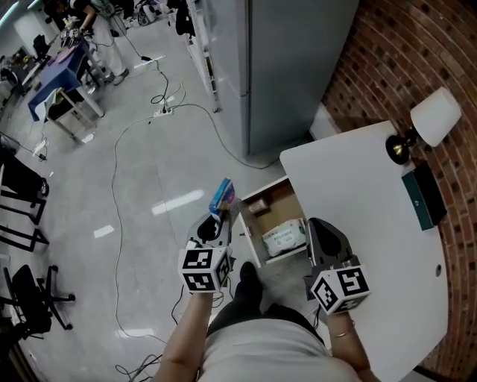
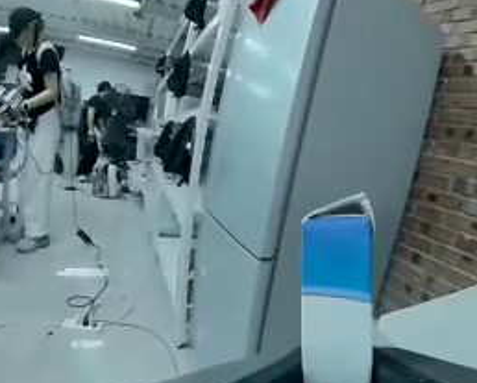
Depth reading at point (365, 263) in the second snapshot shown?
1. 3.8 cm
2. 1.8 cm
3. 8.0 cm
3.
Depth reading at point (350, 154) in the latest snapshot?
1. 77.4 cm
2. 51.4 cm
1.
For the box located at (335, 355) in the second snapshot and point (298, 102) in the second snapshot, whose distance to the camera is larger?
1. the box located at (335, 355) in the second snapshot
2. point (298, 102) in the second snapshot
2.
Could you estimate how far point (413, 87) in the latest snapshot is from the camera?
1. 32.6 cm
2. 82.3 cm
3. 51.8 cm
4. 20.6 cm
2.
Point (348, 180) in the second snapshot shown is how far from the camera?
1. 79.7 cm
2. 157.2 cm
1.
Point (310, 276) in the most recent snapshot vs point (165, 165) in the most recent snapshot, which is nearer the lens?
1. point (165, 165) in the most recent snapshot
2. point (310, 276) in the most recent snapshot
2.
